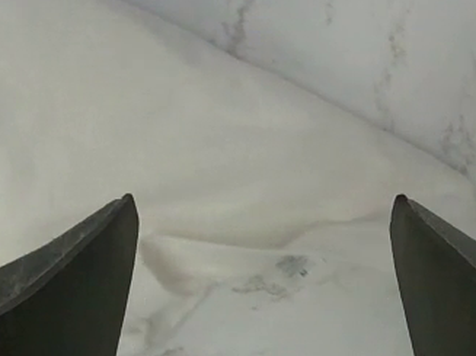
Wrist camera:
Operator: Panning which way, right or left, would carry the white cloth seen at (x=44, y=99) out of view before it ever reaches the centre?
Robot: Right
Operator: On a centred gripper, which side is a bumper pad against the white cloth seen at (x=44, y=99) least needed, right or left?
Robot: Right
